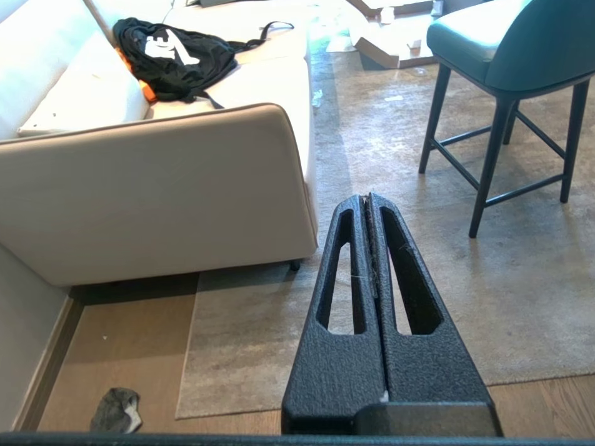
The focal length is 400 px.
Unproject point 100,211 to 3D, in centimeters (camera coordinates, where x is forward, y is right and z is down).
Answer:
(106.5, -49.4, -2.8)

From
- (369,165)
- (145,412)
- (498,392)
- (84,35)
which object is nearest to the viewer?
(498,392)

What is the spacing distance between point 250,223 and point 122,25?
0.940 m

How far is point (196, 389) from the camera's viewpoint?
1173 mm

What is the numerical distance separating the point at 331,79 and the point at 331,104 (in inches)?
8.79

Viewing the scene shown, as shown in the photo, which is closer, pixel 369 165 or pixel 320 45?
pixel 369 165

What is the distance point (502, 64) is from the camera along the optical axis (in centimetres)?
94.0

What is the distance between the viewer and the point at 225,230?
3.705 feet

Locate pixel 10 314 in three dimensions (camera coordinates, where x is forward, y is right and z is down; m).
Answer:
(1.175, -0.783, 0.252)

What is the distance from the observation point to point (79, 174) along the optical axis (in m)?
0.974

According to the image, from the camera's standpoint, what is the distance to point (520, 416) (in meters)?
0.964

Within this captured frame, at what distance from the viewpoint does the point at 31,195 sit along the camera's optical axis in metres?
1.021

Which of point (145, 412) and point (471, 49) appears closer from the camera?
point (471, 49)

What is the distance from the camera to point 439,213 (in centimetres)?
142.4

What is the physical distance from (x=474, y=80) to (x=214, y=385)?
43.85 inches

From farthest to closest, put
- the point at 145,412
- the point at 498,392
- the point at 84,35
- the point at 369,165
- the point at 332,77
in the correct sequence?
the point at 332,77, the point at 369,165, the point at 84,35, the point at 145,412, the point at 498,392

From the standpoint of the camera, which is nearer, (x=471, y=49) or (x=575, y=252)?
(x=471, y=49)

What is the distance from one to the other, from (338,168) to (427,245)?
0.523 meters

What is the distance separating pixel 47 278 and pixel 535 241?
1.548 meters

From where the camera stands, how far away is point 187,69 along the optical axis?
4.677ft

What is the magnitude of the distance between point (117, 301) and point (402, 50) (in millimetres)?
1811

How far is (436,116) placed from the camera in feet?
4.456

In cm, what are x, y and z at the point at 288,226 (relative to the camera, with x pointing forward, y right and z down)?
(111.9, -2.3, 1.1)
